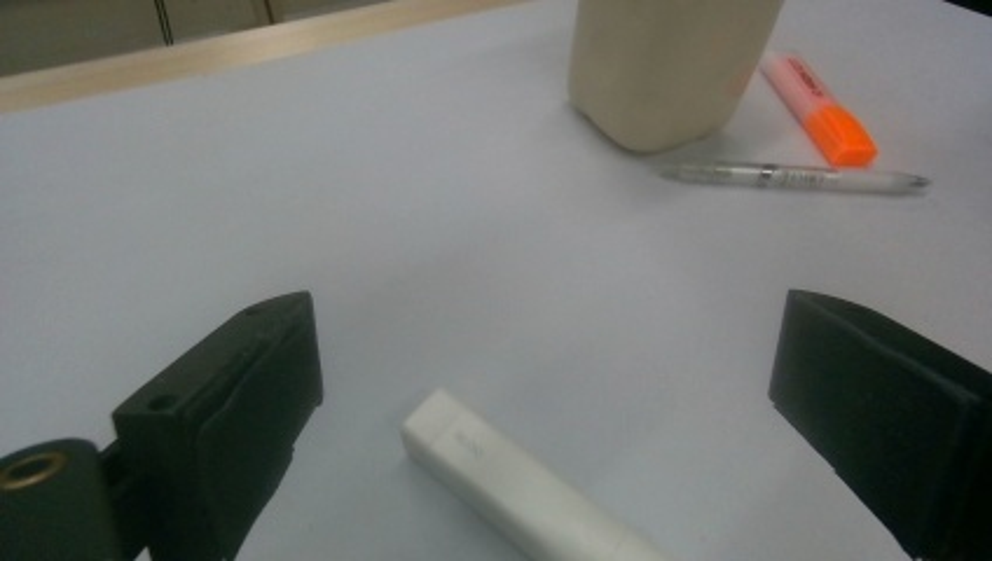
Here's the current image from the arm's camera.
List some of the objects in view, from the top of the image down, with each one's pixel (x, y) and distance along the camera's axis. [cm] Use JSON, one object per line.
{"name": "beige container", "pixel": [656, 75], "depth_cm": 24.5}
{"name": "orange highlighter", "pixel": [834, 129], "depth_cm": 29.2}
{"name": "silver pen", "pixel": [810, 178], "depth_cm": 27.0}
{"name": "white rectangular block", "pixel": [546, 517], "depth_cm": 14.2}

